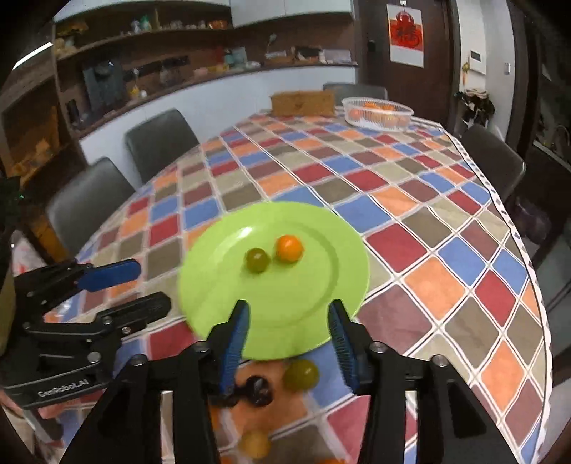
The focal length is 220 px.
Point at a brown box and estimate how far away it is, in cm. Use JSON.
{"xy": [303, 103], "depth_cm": 72.9}
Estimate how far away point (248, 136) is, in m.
0.637
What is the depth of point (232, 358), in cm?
8.3
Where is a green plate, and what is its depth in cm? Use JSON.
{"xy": [321, 285], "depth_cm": 23.2}
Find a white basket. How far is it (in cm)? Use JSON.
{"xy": [378, 112], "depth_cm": 53.0}
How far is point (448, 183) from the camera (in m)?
0.369
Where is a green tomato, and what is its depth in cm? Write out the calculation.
Pixel: (256, 260)
Endpoints: (254, 273), (259, 248)
Size in the image = sqrt((259 - 254)^2 + (273 - 248)^2) = 25 px
True size ≈ 2.9 cm
Depth = focal length * true size / size in the image = 220 * 2.9 / 25 = 25.5 cm
